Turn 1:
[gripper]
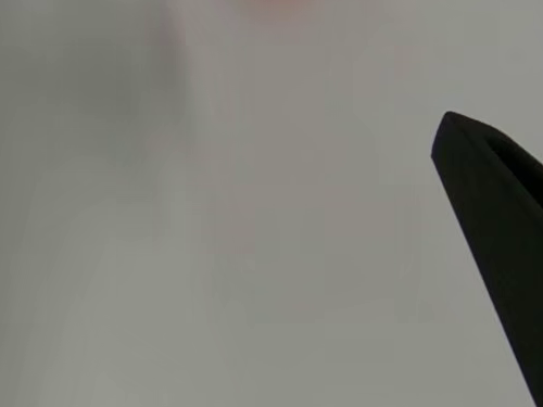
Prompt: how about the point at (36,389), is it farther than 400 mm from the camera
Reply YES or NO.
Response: NO

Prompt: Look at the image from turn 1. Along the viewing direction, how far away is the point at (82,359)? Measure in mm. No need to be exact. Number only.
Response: 242

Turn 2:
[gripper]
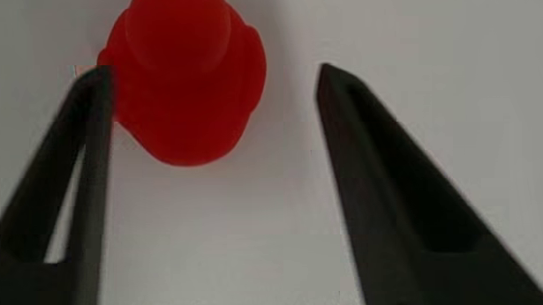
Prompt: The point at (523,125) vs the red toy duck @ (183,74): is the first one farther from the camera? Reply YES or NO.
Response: YES

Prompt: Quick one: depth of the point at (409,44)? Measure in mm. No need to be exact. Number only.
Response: 192

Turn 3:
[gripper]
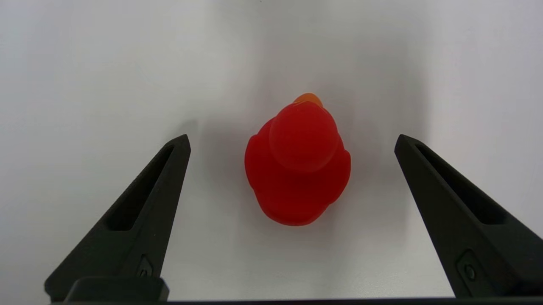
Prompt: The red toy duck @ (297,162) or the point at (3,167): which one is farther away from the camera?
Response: point at (3,167)

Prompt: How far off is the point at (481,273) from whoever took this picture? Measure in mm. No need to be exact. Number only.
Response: 72

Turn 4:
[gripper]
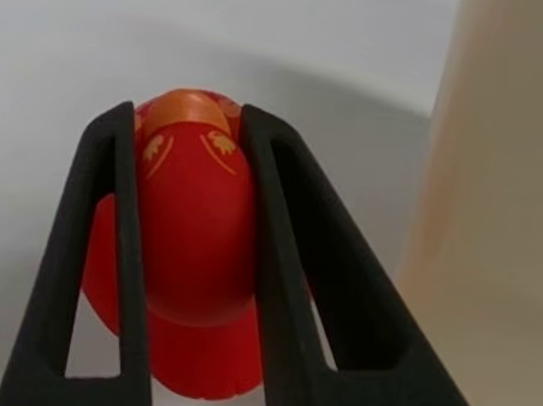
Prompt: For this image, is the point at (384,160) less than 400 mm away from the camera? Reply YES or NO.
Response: YES

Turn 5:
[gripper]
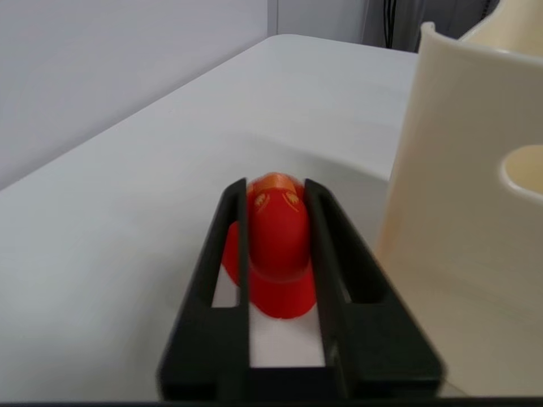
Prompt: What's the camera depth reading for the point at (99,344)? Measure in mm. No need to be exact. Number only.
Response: 161

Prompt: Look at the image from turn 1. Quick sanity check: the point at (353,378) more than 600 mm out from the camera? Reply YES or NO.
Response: NO

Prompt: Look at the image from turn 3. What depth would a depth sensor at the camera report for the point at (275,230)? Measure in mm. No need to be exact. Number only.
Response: 138

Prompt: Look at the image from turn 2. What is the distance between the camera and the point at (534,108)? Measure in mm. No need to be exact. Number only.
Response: 199

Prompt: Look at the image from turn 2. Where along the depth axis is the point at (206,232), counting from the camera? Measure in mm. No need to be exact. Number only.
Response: 177

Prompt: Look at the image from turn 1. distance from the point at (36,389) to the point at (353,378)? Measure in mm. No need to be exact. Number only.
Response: 112

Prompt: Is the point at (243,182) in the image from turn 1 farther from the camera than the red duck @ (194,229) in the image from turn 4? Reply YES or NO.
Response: YES

